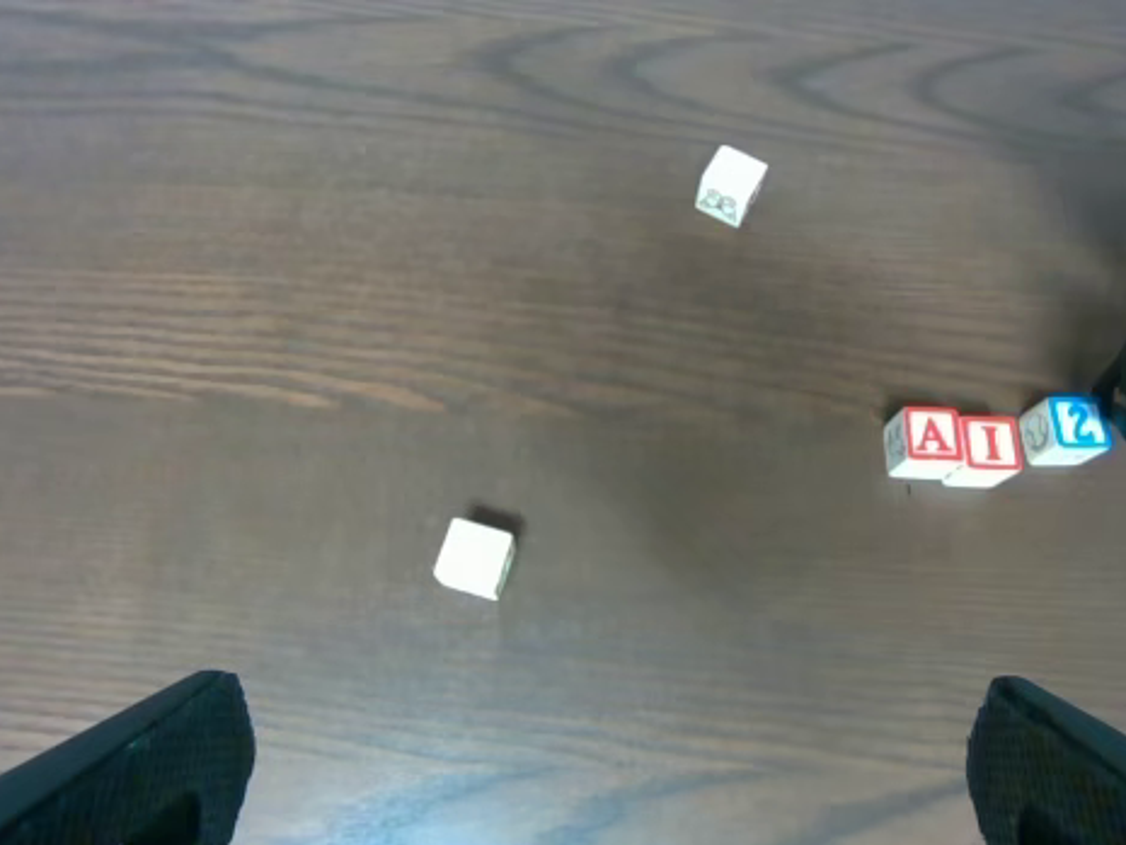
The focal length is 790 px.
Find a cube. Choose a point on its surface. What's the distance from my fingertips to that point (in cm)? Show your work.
Where the fingertips would meet: at (596, 715), depth ≈ 9.5 cm
Cube: at (923, 456), depth ≈ 40.5 cm
Ahead = object depth - fingertip depth = 40.5 - 9.5 = 31.0 cm
Right of the fingertips ≈ 16.5 cm
Down from the fingertips ≈ -2.4 cm
Distance = √(ahead² + right² + down²) = √(31.0² + 16.5² + (-2.4)²) = 35.2 cm
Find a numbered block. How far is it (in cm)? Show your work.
Location: (994, 451)
Opposite edges: (983, 417), (983, 487)
Span in the image = 487 - 417 = 70 px
True span ≈ 3.7 cm
Distance from the camera = focal length · true span / span in the image = 790 · 3.7 / 70 = 41.8 cm
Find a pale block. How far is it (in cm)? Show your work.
Location: (470, 570)
Opposite edges: (464, 592), (486, 525)
Span in the image = √((486 - 464)² + (592 - 525)²) = 71 px
True span ≈ 3.4 cm
Distance from the camera = focal length · true span / span in the image = 790 · 3.4 / 71 = 37.8 cm
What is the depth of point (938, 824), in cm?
37.5
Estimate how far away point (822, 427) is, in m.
0.44
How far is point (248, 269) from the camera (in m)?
0.46
